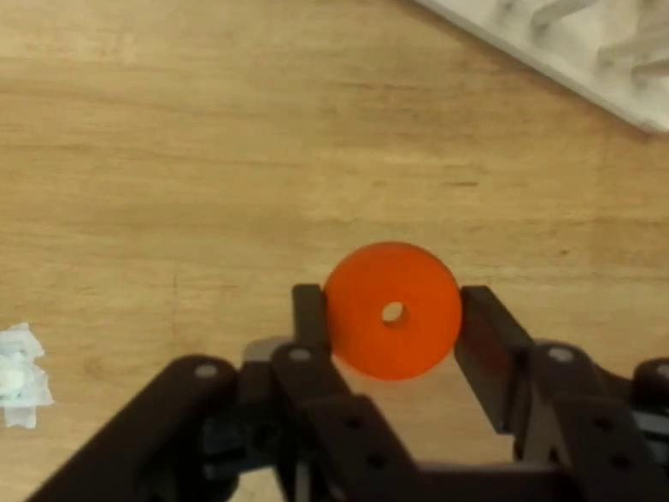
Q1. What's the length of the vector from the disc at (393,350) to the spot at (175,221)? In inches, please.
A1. 4

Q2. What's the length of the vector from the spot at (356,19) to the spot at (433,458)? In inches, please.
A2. 7

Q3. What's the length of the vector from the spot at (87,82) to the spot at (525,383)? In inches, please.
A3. 7

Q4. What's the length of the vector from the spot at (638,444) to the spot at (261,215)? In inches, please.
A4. 7

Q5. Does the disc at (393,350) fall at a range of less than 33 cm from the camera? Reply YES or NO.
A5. YES

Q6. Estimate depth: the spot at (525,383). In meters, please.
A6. 0.13

